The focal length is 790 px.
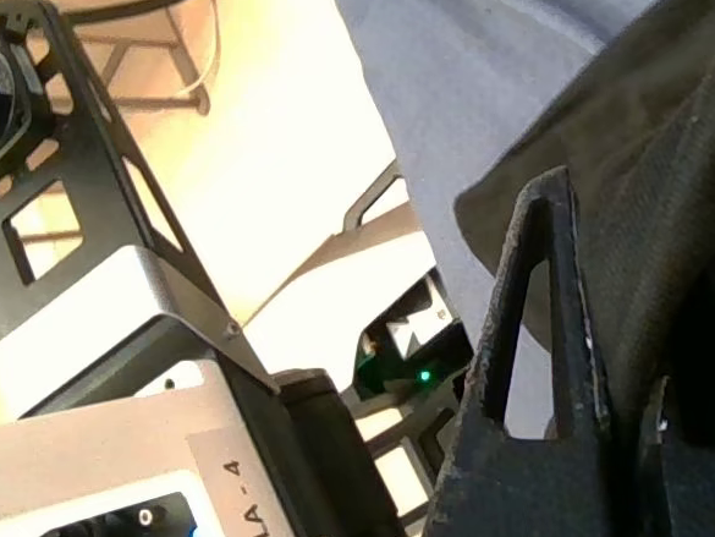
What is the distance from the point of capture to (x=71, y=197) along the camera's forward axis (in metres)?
0.611

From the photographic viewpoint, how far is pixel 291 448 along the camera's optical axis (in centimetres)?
55.2

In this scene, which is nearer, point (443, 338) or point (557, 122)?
point (557, 122)

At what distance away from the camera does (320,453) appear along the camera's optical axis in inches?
23.90

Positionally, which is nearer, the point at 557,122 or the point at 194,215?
the point at 557,122

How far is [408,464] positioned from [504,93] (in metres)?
0.726

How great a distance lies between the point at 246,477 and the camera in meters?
0.508

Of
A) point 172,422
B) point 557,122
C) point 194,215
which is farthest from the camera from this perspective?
point 194,215

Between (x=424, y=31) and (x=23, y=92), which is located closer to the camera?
(x=424, y=31)

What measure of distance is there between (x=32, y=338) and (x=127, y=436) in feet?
0.582

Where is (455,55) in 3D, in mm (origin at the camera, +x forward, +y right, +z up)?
(319, 40, 87)

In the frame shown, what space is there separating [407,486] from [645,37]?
2.622 feet

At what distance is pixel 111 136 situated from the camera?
0.616m

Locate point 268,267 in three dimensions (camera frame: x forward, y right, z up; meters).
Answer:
(1.755, -0.177, 0.006)

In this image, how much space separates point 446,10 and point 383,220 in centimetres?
65.0

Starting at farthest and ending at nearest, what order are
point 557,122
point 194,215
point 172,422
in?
point 194,215
point 172,422
point 557,122

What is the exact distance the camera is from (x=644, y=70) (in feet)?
0.804

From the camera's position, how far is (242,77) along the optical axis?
181.7cm

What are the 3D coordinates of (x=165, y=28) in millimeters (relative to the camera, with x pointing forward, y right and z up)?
(1988, -447, 577)

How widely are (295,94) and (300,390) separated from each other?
1.151m

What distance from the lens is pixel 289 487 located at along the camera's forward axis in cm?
52.8

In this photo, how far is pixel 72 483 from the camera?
1.377 feet

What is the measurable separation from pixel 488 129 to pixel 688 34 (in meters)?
0.097
